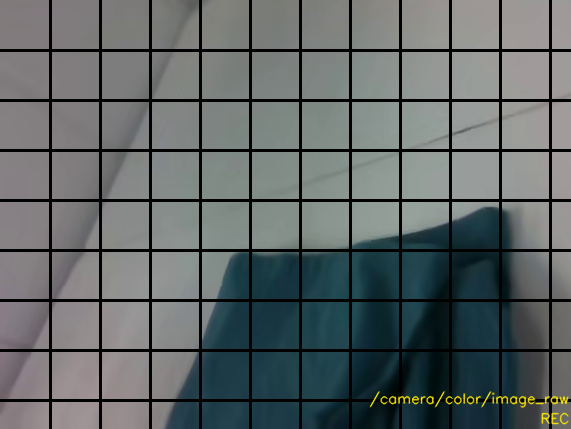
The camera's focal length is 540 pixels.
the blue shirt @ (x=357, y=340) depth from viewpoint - 33 cm
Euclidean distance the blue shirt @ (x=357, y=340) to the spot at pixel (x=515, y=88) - 22 cm
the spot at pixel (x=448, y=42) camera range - 49 cm
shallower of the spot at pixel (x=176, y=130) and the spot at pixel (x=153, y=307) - the spot at pixel (x=153, y=307)
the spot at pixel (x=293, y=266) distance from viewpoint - 44 cm
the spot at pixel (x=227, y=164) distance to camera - 68 cm
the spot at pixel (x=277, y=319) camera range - 42 cm
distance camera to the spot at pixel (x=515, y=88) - 40 cm
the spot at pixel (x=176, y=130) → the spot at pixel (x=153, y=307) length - 37 cm
